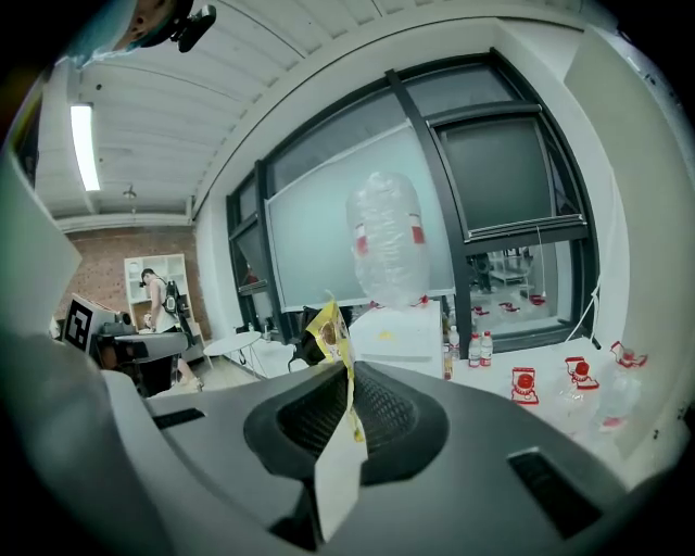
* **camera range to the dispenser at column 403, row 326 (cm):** 49.9
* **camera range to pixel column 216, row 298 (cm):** 209.8
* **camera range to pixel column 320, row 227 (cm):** 144.2
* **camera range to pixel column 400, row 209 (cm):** 50.4
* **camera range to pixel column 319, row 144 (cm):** 138.4
